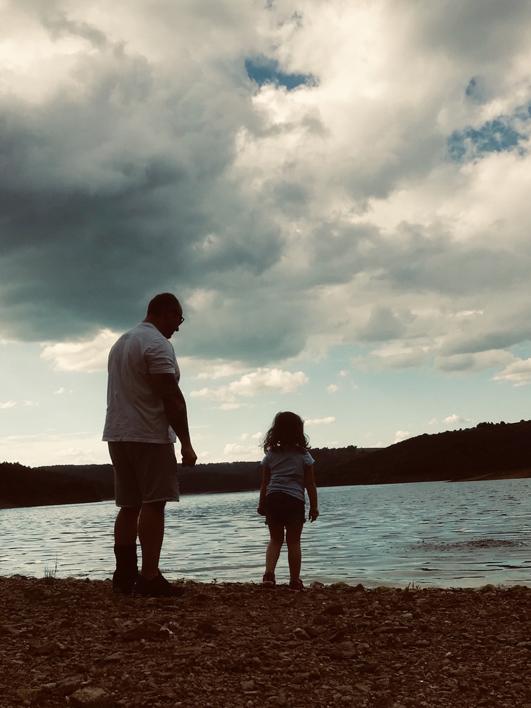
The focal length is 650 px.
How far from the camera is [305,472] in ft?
26.4

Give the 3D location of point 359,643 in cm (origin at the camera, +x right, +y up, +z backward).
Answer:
(68, -210, -463)

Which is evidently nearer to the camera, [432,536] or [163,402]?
[163,402]

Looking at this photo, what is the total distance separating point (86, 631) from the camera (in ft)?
15.7

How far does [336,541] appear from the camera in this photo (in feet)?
54.4

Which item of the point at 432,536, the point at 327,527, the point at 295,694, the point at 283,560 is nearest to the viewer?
the point at 295,694

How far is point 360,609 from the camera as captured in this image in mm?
5751

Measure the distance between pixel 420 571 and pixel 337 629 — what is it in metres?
5.73

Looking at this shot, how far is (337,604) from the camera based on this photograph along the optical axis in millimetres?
5837

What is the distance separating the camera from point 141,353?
602cm

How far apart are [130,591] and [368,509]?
35.2 metres

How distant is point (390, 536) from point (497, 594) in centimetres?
1172

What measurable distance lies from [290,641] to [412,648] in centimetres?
87

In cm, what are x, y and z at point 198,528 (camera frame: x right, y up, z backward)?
(-263, -685, -2502)

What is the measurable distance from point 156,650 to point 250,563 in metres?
7.49

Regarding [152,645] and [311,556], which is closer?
[152,645]

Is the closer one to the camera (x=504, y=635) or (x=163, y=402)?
(x=504, y=635)

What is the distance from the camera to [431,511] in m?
32.3

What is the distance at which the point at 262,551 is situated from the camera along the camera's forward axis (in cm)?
1391

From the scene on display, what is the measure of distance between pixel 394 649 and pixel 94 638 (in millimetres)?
2154

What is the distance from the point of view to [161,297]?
653 centimetres

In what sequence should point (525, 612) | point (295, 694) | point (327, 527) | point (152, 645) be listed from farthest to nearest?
point (327, 527) → point (525, 612) → point (152, 645) → point (295, 694)

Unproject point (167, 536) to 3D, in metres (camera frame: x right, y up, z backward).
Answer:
(-3.15, -5.88, -20.53)
